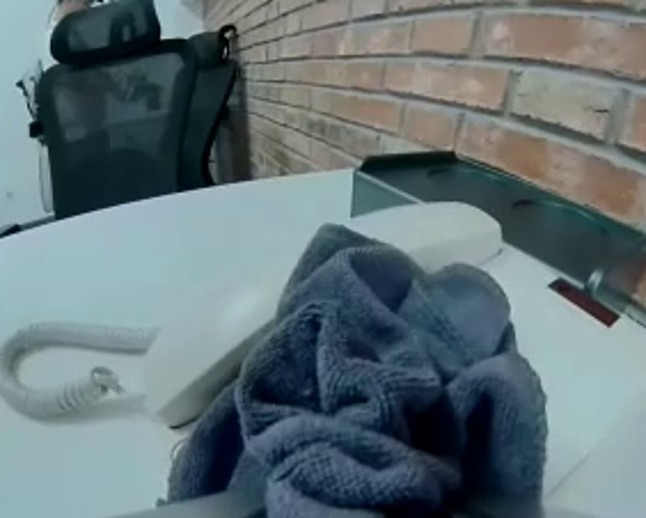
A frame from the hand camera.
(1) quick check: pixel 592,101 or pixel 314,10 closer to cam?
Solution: pixel 592,101
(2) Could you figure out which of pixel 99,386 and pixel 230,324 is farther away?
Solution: pixel 99,386
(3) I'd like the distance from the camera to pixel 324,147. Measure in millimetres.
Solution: 784
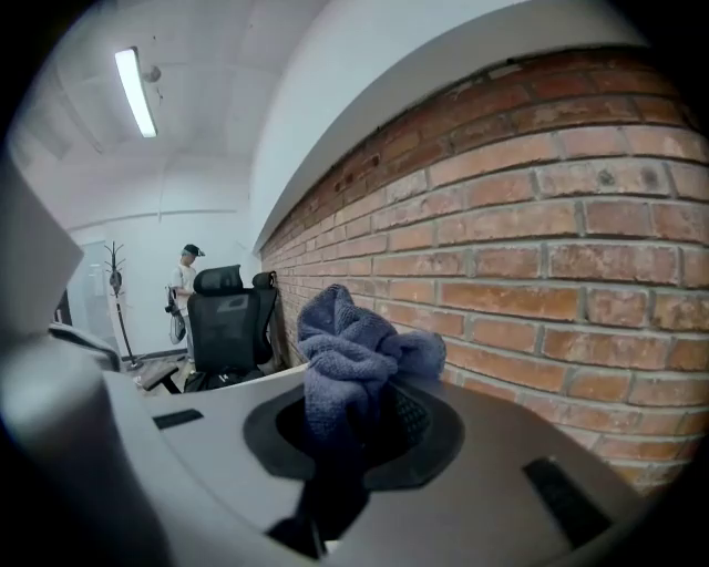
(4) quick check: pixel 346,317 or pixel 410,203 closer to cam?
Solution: pixel 346,317
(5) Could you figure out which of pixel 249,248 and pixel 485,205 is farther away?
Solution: pixel 249,248
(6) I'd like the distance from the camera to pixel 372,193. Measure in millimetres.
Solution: 427
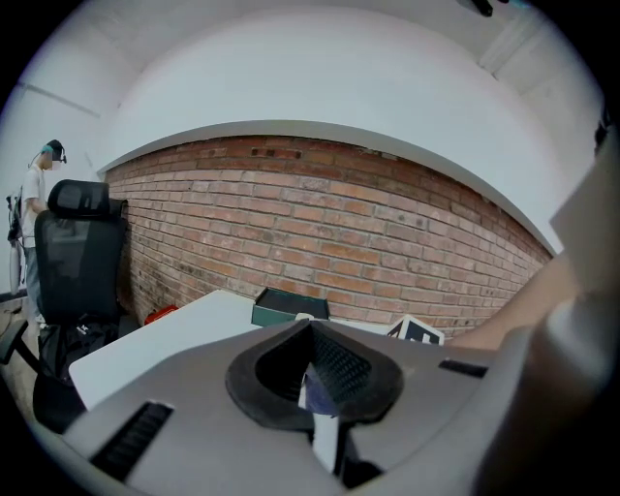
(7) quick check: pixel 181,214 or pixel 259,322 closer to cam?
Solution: pixel 259,322
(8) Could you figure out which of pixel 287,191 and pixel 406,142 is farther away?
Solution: pixel 287,191
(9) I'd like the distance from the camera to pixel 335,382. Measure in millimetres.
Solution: 72
